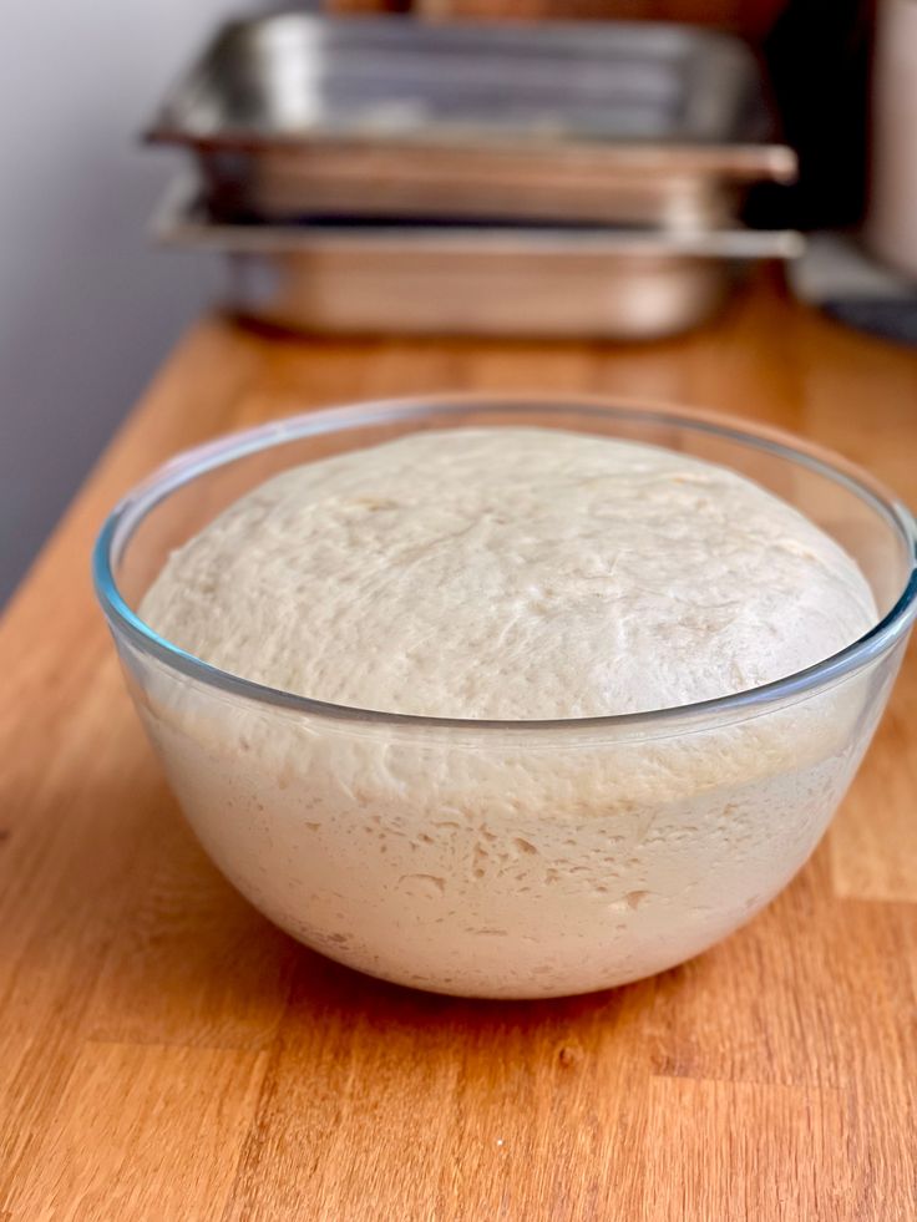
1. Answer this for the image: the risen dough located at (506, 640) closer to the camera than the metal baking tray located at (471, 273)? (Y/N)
Y
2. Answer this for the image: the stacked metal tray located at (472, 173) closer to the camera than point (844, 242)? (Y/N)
Y
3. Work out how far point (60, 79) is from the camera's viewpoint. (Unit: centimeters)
Somewhere near 126.3 cm.
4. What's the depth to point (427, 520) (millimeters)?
The camera is 675 mm from point (427, 520).
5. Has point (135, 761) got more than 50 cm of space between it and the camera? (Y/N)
Y
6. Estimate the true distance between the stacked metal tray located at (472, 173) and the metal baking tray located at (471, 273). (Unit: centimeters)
roughly 5.2 cm
